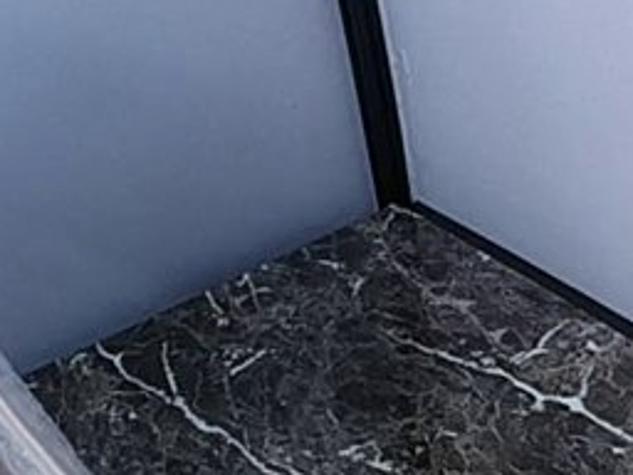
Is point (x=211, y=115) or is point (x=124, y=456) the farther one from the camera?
point (x=211, y=115)
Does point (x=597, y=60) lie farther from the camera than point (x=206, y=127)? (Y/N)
N
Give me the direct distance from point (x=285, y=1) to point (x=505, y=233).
about 31.4 cm
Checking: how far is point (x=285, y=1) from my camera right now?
about 82.4 cm
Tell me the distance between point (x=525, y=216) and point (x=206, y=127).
about 31.9 cm
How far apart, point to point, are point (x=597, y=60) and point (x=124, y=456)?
about 47.3 cm
